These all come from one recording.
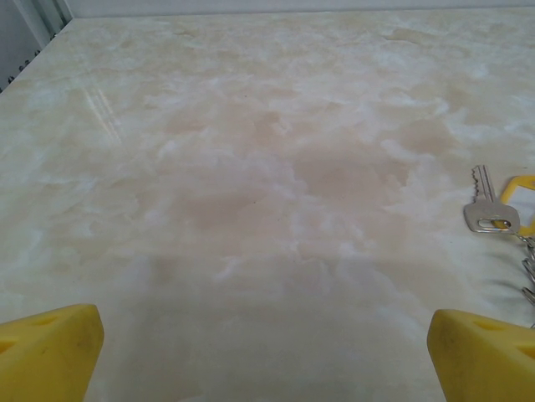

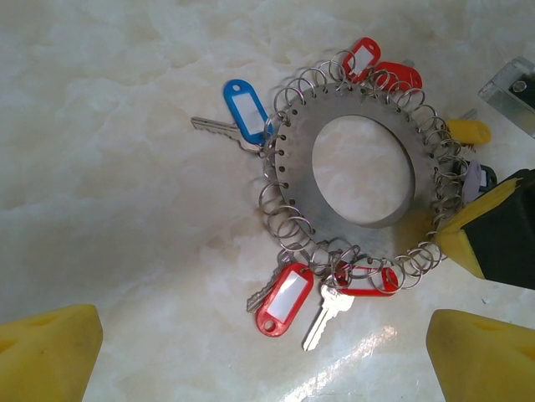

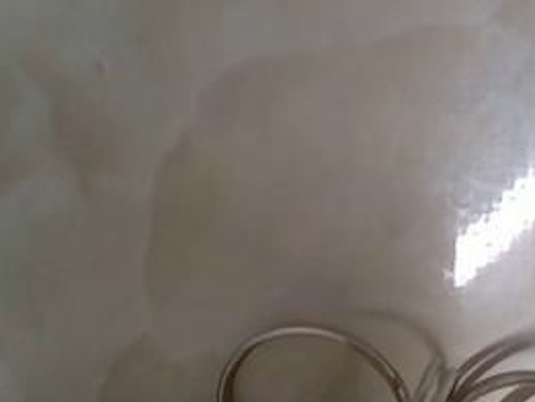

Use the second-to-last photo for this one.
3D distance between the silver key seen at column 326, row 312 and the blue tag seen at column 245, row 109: 14.5 cm
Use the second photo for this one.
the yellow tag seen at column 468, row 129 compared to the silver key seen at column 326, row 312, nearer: The silver key
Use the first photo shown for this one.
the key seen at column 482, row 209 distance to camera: 18.4 cm
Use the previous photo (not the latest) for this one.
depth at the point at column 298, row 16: 25.7 cm
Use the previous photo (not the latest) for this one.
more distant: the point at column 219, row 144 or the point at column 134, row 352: The point at column 219, row 144
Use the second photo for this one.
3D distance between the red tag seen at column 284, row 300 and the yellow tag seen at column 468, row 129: 21.2 cm
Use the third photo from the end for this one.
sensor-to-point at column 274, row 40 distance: 31.9 cm
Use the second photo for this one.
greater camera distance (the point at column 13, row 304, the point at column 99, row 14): The point at column 99, row 14
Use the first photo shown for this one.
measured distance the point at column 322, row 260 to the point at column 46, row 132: 23.1 cm
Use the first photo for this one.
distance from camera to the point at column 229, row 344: 14.8 cm
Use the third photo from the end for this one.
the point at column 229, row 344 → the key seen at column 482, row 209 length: 15.6 cm
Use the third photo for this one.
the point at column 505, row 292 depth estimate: 9.1 cm
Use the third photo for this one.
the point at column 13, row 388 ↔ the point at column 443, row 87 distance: 5.8 cm
